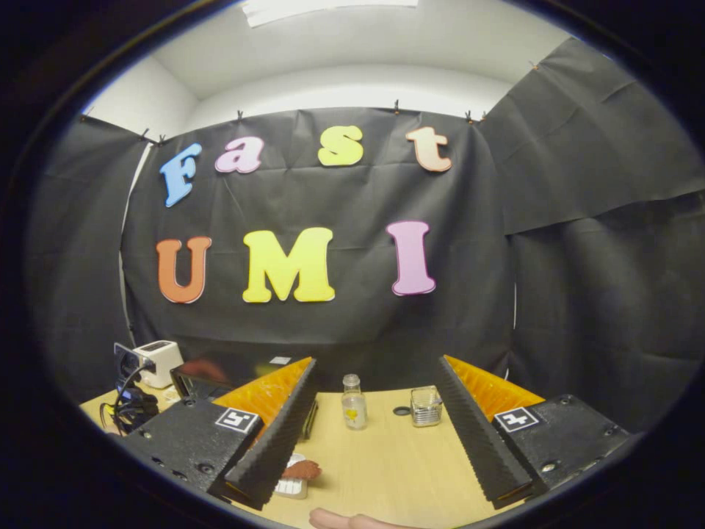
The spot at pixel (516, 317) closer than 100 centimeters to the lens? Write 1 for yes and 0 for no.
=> 1
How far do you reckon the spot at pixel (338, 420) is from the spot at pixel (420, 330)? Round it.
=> Roughly 46 centimeters.
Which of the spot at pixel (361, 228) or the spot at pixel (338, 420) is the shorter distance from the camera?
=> It looks like the spot at pixel (338, 420) is nearer.
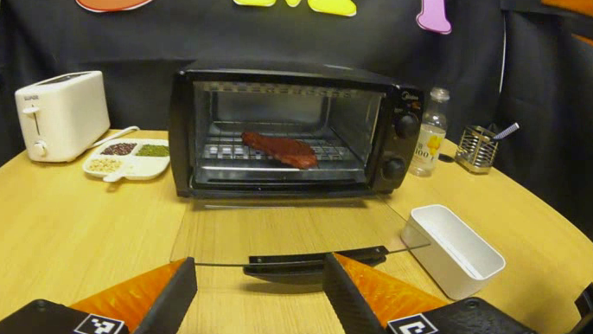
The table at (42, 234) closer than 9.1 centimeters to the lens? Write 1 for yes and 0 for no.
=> 0
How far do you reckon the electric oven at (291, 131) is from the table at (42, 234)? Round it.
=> Roughly 47 centimeters.
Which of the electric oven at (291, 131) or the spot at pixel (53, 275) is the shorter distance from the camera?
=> It looks like the spot at pixel (53, 275) is nearer.
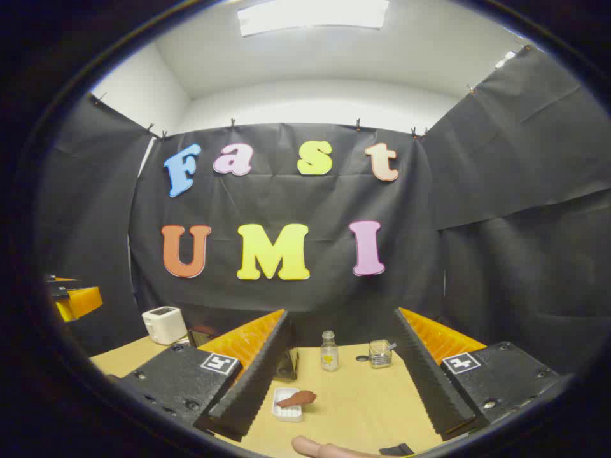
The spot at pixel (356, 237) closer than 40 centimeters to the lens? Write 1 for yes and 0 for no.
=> 0
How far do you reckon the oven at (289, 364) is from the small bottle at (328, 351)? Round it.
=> Roughly 15 centimeters.
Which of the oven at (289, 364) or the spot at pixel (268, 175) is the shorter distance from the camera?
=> It looks like the oven at (289, 364) is nearer.
